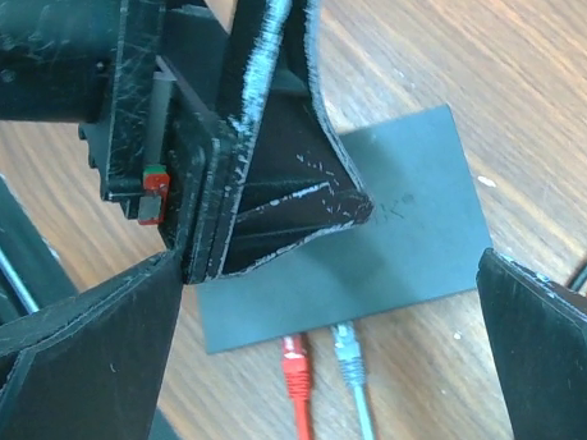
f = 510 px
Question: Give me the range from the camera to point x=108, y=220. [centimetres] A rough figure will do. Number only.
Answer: 32

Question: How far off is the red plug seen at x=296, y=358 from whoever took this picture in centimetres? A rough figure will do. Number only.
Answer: 27

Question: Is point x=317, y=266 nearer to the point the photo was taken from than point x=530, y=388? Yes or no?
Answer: no

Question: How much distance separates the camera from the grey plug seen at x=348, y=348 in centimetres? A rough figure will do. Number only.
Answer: 26

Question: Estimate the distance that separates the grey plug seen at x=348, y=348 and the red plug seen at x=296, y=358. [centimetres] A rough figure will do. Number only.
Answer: 3

